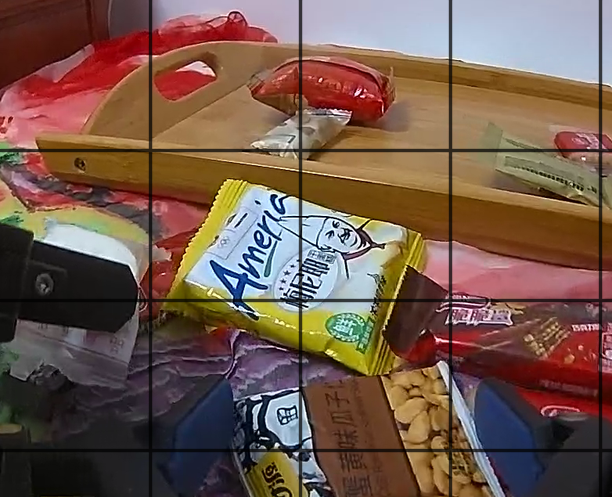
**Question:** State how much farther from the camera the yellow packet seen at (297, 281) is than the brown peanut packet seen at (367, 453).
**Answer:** 6 cm.

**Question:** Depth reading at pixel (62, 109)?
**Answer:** 43 cm.

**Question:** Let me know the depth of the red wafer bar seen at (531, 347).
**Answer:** 17 cm.

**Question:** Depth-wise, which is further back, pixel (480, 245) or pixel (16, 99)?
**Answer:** Pixel (16, 99).

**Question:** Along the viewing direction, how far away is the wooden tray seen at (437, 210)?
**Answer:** 23 cm.

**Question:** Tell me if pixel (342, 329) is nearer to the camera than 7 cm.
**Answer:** No.

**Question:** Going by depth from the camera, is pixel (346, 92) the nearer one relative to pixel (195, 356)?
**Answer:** No.

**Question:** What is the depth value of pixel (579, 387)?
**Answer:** 17 cm.

